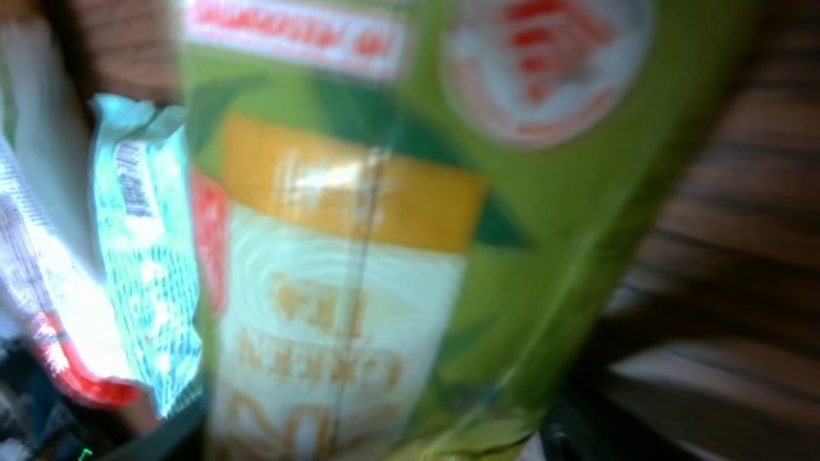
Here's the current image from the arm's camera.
The gripper's vertical error to the green packet seen at (440, 142), expressed in its own frame, is 59 millimeters up.
Relative to the jaws, the side-to-side position of the green packet seen at (440, 142) is 5 millimeters right.
